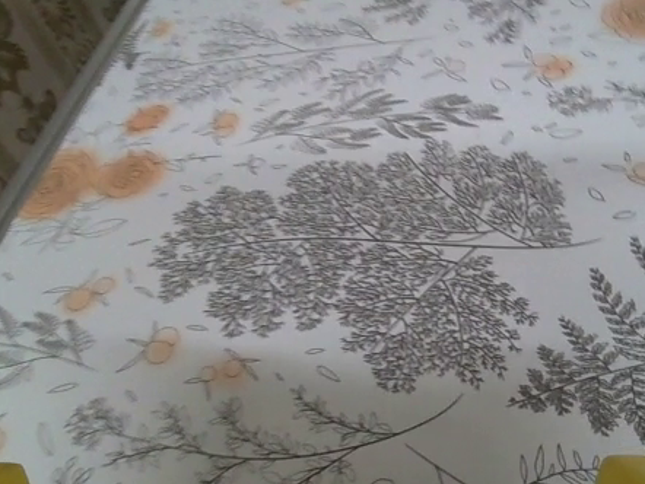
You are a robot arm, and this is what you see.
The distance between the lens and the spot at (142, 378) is 0.194 m.
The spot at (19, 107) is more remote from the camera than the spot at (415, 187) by 0.152 m.
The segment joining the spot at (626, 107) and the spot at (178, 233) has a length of 0.183 m.
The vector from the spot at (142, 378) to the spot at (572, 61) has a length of 0.215 m.
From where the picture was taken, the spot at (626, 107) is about 0.224 m away.
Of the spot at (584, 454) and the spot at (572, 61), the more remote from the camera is the spot at (572, 61).
